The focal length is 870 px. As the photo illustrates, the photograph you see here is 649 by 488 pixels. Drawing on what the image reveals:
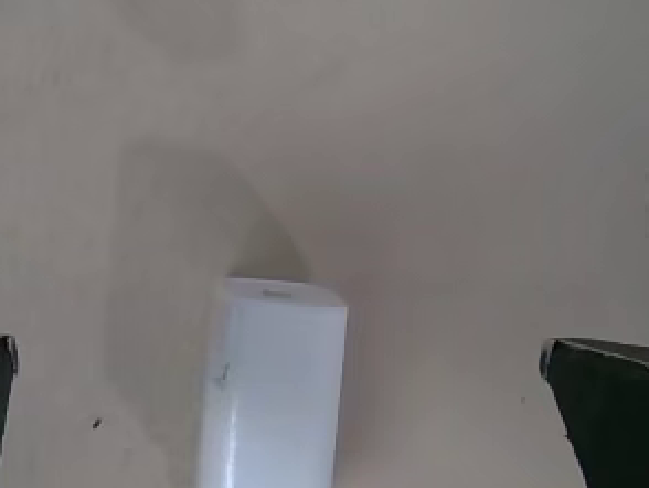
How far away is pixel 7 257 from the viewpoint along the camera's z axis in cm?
17.1

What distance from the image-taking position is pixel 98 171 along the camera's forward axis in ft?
0.567

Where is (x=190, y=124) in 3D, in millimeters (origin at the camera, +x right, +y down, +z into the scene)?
(-27, -24, 174)

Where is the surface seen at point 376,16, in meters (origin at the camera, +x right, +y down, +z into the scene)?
(0.010, -0.045, 0.178)

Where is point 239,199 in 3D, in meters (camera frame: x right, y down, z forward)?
(-0.017, -0.009, 0.176)

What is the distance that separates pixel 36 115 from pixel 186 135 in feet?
0.100

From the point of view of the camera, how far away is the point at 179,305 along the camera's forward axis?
17.6cm

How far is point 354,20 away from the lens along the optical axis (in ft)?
0.582

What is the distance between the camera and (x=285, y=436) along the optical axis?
148mm

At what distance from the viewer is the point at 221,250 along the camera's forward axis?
17.7cm

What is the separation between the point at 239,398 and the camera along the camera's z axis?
147 millimetres

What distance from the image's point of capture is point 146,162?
0.174 meters

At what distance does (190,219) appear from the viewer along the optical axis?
0.576 feet

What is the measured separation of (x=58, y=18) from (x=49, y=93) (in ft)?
0.049
